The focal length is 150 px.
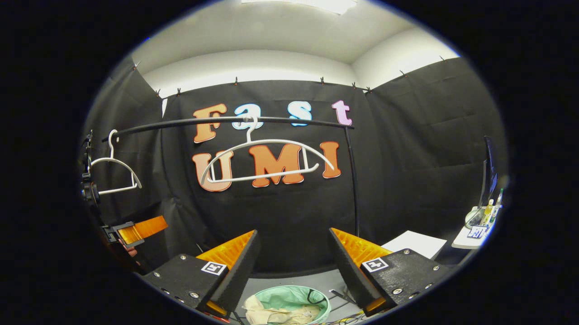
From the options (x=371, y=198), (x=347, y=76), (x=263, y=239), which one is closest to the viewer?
(x=263, y=239)

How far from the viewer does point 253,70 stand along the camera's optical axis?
4.479 ft

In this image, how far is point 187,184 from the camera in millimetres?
882

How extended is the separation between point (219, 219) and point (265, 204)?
392 millimetres

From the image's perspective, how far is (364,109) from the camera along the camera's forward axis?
4.229ft

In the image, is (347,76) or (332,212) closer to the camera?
(332,212)

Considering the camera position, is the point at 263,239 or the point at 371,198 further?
the point at 371,198

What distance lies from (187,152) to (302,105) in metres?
1.020

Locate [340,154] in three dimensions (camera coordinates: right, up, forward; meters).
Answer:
(0.433, 0.115, 1.204)

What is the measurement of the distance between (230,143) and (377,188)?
1402 millimetres

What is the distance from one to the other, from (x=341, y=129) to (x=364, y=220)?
40.28 inches

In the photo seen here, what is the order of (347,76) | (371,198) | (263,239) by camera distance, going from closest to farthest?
(263,239), (371,198), (347,76)

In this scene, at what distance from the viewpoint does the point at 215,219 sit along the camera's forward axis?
0.932 meters

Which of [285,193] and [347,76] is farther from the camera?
[347,76]

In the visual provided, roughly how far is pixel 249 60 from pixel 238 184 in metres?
1.757

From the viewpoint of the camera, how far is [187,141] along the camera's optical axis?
2.931 feet

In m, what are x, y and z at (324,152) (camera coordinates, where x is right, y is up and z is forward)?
(0.286, 0.128, 1.189)

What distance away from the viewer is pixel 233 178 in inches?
39.84

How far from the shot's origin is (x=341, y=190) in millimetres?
1139

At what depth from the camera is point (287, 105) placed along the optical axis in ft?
3.598

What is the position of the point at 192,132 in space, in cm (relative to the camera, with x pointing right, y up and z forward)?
(-75.4, 29.3, 91.0)

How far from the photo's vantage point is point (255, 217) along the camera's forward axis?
990 millimetres

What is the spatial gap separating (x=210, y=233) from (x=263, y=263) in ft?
1.777
